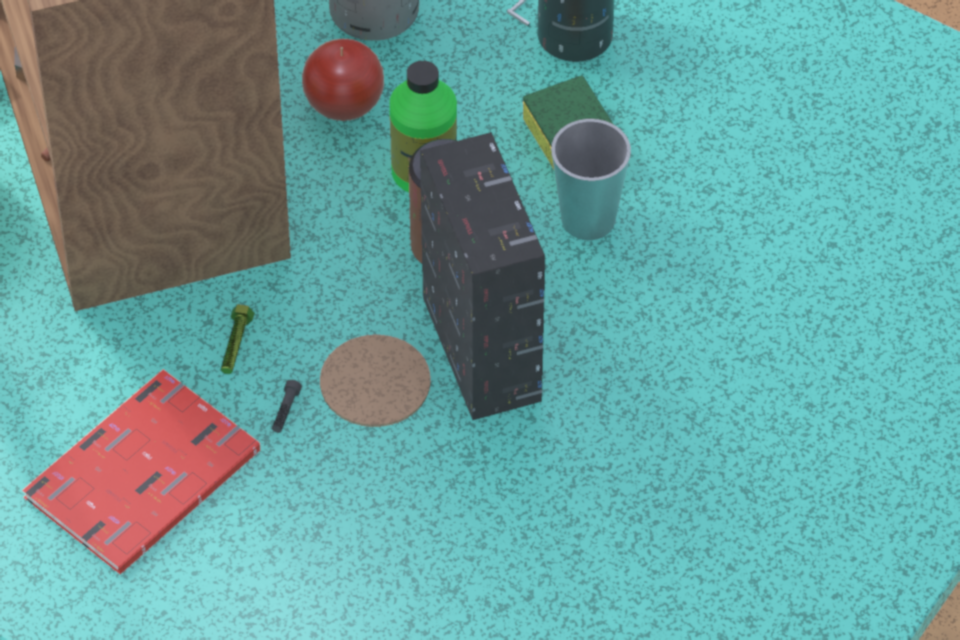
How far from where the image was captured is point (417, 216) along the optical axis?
11.411 feet

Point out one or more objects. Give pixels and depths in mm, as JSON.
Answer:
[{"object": "bottle", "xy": [419, 116], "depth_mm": 3501}, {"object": "coaster", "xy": [375, 380], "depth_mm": 3452}]

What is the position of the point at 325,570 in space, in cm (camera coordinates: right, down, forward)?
(-13.6, 22.0, 333.5)

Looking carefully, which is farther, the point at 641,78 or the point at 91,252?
the point at 641,78

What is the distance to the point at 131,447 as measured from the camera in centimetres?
339.8

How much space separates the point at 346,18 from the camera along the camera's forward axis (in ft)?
12.065

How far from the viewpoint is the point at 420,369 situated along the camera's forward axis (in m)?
3.459

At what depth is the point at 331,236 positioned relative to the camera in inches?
139.98

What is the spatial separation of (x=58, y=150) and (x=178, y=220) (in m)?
0.169

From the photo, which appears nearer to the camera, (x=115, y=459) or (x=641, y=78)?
(x=115, y=459)

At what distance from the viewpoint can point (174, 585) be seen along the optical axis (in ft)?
10.910

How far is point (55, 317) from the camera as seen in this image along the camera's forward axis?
137.76 inches

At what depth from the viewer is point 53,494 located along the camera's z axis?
336.8cm

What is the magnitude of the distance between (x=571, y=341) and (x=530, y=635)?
0.319m

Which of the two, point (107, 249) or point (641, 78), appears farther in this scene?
point (641, 78)

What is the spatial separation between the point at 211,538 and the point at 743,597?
47.2 cm

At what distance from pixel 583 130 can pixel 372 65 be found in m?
0.226

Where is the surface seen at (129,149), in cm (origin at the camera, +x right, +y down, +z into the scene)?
(-30.9, -15.0, 334.5)
